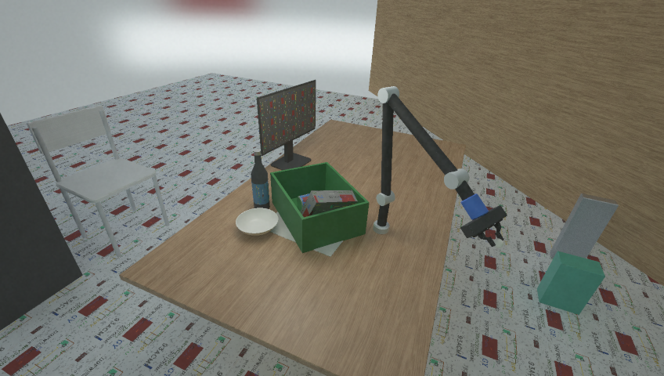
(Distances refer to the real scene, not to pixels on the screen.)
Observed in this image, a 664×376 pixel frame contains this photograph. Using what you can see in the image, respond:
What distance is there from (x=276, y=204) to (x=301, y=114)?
25.27 inches

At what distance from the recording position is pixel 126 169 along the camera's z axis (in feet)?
7.24

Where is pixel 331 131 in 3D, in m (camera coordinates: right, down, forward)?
(-0.003, -0.436, 2.458)

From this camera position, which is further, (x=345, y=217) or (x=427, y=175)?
(x=427, y=175)

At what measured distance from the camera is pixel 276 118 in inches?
67.48

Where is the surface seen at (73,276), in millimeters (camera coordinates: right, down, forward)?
(-1559, 535, 1928)

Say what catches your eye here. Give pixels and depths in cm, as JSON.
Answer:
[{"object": "bottle", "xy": [260, 182], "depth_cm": 144.8}, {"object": "monitor", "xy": [286, 121], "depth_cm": 180.4}, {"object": "bowl", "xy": [257, 221], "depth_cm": 145.2}]

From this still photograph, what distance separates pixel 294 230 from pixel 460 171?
26.87 inches

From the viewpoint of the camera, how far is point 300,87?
1.81 m

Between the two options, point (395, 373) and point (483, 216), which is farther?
point (483, 216)

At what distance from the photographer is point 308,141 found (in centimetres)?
227.1

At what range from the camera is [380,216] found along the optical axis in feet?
4.56

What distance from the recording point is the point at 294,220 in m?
1.31

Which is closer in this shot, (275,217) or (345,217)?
(345,217)

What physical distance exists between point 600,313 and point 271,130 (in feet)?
7.23

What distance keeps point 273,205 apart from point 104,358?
43.38 inches

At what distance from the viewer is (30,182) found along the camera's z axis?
1.61 m

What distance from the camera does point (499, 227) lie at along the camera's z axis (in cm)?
99.7
